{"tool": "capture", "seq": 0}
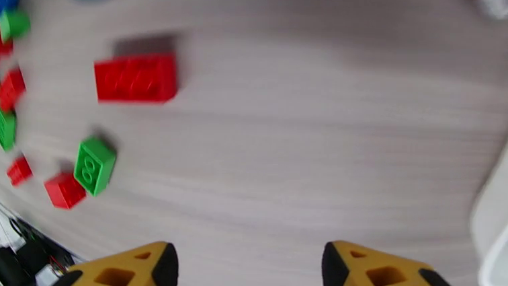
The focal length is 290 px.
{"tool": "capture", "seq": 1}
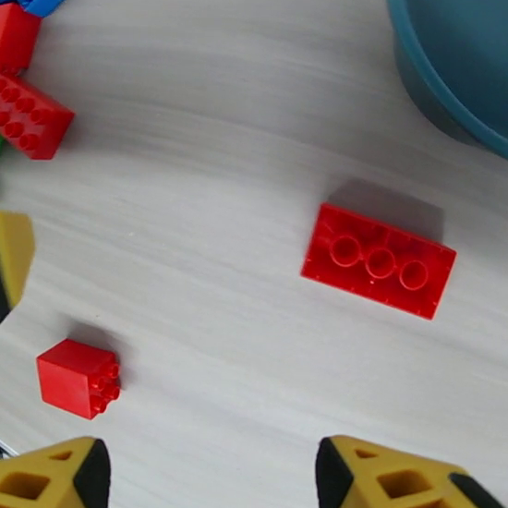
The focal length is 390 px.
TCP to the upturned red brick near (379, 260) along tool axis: 7.6 centimetres
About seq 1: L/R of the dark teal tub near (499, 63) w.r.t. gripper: right
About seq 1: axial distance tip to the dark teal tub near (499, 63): 9.8 centimetres
